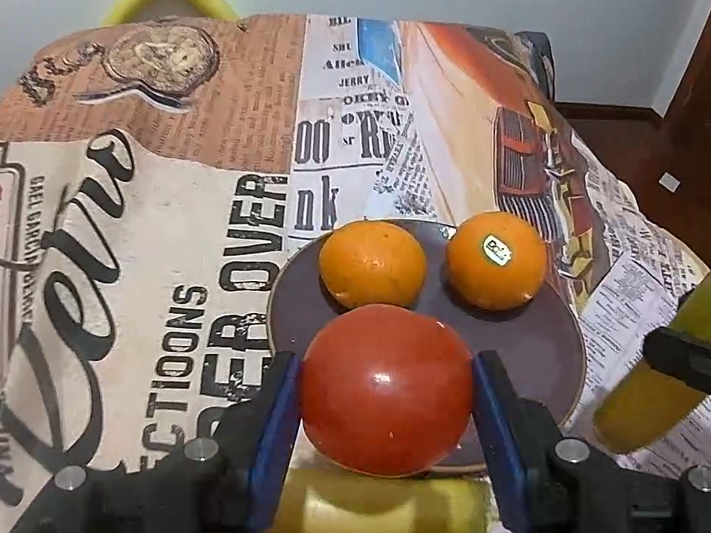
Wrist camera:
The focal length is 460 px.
If the red tomato seen at (386, 376) slides left in the image, does the sideways gap between it and the small orange seen at (493, 254) get smaller?
Answer:
no
Moving the small orange seen at (493, 254) away from the photo's centre by pulling: which side is the puller on, right or left?
Answer:
right
